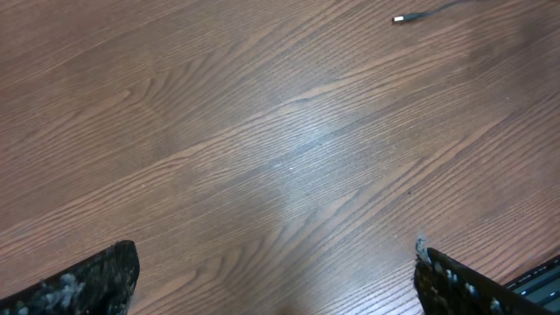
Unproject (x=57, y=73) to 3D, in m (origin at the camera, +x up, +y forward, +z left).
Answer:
(0.130, 0.433, 0.344)

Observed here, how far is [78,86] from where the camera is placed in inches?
16.92

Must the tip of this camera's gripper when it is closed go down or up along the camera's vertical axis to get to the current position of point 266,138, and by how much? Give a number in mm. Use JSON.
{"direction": "up", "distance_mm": 62}

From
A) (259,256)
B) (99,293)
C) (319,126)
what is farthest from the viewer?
(319,126)

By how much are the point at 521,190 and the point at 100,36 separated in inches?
26.68

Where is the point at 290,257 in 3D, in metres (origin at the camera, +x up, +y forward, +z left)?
(-0.139, 0.395, -0.013)

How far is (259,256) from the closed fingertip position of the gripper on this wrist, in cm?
31.9

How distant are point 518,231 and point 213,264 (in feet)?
1.425

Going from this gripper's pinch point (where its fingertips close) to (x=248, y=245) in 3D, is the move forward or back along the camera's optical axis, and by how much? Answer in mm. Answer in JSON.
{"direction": "forward", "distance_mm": 302}

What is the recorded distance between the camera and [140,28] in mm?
444

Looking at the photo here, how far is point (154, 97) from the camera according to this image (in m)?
0.427

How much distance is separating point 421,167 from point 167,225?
375mm

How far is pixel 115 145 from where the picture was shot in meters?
0.416

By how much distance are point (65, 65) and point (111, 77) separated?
77mm

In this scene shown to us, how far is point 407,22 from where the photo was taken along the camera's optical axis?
1.470 ft

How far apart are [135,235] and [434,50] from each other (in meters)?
0.527

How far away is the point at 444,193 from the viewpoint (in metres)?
0.409

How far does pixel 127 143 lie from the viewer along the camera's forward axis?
0.417 meters

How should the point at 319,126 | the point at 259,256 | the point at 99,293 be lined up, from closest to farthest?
the point at 99,293 → the point at 259,256 → the point at 319,126

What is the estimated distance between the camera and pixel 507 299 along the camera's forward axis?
2.39 inches

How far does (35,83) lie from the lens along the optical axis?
0.430 meters

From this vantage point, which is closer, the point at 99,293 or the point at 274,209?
the point at 99,293

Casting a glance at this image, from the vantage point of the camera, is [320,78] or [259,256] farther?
[320,78]

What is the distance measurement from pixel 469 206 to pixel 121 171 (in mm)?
506

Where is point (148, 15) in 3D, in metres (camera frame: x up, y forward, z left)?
(0.226, 0.448, 0.210)

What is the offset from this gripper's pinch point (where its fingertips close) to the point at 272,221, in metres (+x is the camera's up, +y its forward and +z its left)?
(-0.057, 0.307, 0.011)
